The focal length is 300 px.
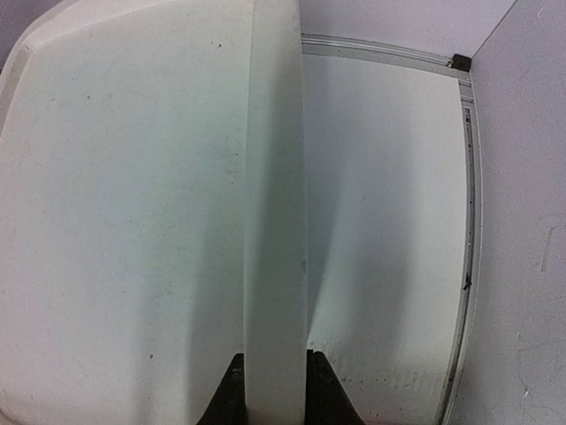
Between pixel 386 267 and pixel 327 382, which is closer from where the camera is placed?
pixel 327 382

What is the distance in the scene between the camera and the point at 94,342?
0.104 meters

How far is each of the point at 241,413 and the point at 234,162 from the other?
3.20 inches

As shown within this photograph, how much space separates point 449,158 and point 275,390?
1.227ft

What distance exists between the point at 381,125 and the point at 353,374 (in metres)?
0.302

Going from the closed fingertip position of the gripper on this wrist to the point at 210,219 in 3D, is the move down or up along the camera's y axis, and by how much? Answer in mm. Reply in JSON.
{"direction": "up", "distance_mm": 49}

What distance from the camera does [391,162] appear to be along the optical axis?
34.7 centimetres

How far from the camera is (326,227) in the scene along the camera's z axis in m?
0.341

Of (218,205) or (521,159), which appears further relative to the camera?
(521,159)

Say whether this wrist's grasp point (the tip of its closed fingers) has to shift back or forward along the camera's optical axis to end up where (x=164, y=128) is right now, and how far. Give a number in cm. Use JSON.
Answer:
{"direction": "forward", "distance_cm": 2.1}

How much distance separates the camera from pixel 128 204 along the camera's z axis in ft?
0.365

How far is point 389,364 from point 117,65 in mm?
374

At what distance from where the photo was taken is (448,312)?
1.026ft

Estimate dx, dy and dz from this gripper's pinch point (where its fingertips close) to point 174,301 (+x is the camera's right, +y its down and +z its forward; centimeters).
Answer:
(-3.7, -1.9, 0.9)

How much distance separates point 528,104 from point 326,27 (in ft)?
0.943

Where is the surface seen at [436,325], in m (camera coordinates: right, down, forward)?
(0.190, 0.133, 0.311)

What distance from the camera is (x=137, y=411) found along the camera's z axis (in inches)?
3.84

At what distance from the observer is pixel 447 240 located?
327 mm

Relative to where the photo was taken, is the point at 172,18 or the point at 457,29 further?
the point at 457,29

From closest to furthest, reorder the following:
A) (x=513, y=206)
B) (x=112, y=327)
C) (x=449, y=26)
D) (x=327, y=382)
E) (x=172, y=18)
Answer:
(x=327, y=382), (x=112, y=327), (x=172, y=18), (x=513, y=206), (x=449, y=26)

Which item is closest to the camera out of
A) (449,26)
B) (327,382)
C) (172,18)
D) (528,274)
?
(327,382)

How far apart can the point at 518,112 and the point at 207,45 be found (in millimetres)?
353

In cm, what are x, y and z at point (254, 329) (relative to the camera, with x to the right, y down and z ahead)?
(-0.5, 2.6, 6.4)

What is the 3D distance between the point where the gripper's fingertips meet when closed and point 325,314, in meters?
0.245

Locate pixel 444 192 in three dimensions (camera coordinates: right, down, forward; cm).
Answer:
(20.7, -2.6, 33.6)

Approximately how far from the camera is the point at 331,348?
1.043ft

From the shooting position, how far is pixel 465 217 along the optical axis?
0.329 m
